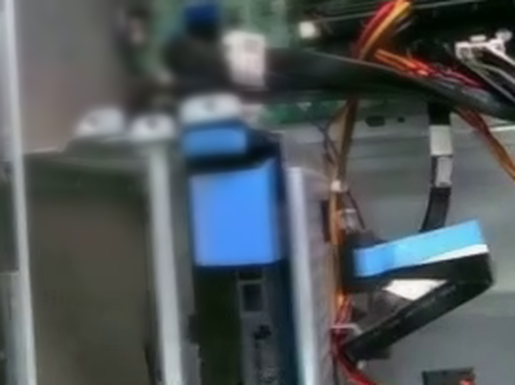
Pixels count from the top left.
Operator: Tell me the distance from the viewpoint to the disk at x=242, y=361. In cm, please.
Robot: 21.4 cm, roughly.
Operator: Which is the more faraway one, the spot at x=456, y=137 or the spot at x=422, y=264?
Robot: I'd go with the spot at x=456, y=137.
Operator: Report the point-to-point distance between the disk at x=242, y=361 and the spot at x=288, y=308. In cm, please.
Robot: About 2.0 cm apart.
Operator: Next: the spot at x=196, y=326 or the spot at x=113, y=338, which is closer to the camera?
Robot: The nearer one is the spot at x=196, y=326.
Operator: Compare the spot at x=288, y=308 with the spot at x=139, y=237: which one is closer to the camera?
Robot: It looks like the spot at x=288, y=308 is nearer.
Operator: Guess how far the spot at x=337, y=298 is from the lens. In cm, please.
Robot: Looks like 28.2 cm.
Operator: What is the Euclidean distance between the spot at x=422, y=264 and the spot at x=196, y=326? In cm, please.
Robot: Around 7.1 cm, point to point.
